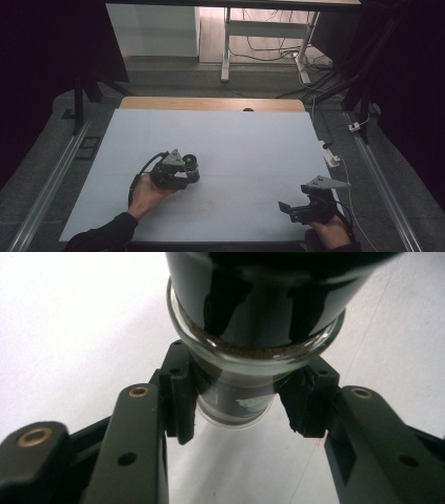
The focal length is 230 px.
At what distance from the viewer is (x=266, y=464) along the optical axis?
0.489 feet

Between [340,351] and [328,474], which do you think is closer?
[328,474]

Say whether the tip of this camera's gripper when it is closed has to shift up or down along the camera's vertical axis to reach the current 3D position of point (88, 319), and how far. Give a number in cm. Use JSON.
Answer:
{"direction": "up", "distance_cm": 4.5}

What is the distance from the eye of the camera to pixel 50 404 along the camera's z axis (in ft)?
0.53

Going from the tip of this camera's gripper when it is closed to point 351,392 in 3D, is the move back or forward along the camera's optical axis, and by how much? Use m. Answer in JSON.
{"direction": "back", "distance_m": 0.035}

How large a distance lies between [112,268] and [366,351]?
0.24 m

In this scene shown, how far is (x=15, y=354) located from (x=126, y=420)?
18.2cm

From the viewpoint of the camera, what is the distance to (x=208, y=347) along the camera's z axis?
5.5 cm

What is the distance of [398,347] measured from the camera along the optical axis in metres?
0.20

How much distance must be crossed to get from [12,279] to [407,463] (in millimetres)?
302

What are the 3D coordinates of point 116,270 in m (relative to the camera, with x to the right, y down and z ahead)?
(-0.103, -0.105, 0.220)

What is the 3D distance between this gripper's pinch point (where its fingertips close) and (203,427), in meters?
0.07

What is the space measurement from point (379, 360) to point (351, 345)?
25mm

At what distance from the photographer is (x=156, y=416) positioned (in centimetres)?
6.3

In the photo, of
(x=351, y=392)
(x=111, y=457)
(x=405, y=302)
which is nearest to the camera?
(x=111, y=457)

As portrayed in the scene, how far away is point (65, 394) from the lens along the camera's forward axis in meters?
0.16

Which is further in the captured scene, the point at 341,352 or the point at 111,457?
the point at 341,352

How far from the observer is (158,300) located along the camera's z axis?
0.21 meters

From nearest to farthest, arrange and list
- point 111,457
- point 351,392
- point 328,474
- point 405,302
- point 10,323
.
point 111,457, point 351,392, point 328,474, point 10,323, point 405,302

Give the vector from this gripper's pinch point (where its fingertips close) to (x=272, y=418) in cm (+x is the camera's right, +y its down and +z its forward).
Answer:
(3.1, 3.3, 5.5)

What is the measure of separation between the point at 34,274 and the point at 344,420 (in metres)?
0.28

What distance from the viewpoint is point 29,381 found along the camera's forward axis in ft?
0.55

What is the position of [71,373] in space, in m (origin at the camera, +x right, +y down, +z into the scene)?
(-0.114, -0.004, 0.172)

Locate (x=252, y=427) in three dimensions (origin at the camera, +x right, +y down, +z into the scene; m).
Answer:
(0.021, 0.034, 0.160)

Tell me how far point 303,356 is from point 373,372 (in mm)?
164

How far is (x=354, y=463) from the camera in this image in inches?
2.39

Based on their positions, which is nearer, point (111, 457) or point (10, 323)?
point (111, 457)
